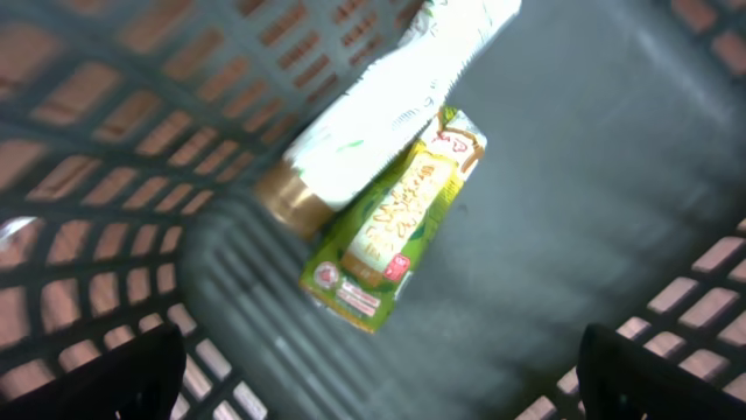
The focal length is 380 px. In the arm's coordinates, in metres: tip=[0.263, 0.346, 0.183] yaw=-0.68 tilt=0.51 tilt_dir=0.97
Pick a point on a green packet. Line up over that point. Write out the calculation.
Green packet: pixel (361, 267)
Where the gripper would land: (380, 283)
Offset right in the image ≈ -0.010 m
Offset up in the image ≈ 0.009 m
Image right, in the arm's axes = (cos(yaw), sin(yaw)) = (cos(-0.68), sin(-0.68)) = (0.778, -0.629)
Image up, in the arm's axes = (-sin(yaw), cos(yaw)) = (0.629, 0.778)
Move = offset right * image right + offset up * image up = -0.010 * (0.778, -0.629) + 0.009 * (0.629, 0.778) = (-0.002, 0.013) m
New position = tip + move = (0.263, 0.346) + (-0.002, 0.013) = (0.261, 0.359) m
Distance to move = sqrt((-0.002)^2 + 0.013^2) = 0.013 m
Lined up before moving (within 0.02 m)? 0.013 < 0.02, so yes
